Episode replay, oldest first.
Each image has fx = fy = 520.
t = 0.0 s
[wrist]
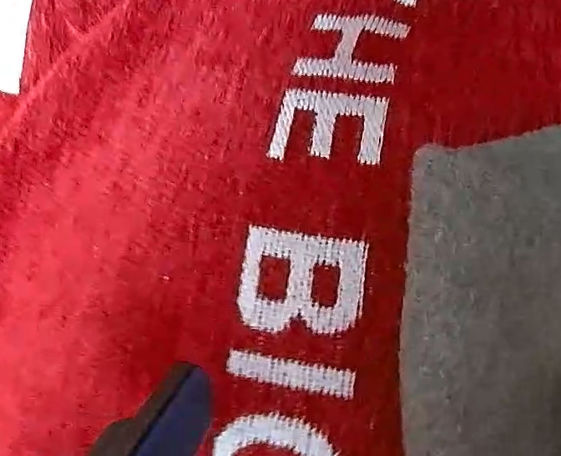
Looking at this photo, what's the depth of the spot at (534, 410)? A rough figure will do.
0.10 m
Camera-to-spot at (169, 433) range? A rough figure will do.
0.10 m
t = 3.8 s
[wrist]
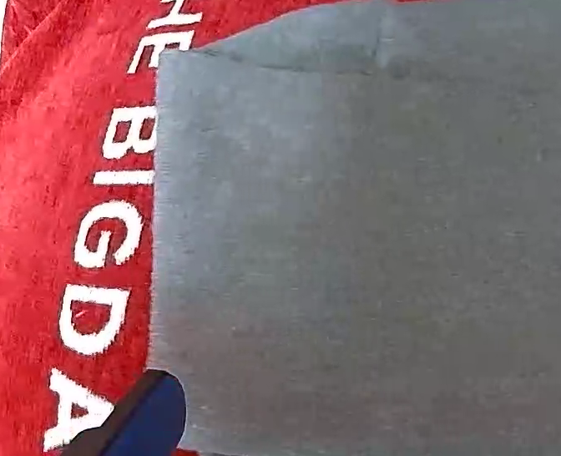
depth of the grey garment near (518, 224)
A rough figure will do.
0.18 m
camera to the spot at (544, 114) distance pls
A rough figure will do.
0.19 m
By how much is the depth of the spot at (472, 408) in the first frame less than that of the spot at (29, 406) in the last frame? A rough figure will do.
0.11 m
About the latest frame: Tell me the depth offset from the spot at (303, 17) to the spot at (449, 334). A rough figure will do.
-0.07 m
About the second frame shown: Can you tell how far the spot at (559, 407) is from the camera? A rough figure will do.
0.15 m
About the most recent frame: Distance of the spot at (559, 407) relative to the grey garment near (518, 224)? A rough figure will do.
0.07 m
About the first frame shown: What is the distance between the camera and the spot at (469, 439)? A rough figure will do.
0.10 m
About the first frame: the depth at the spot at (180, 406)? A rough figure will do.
0.10 m
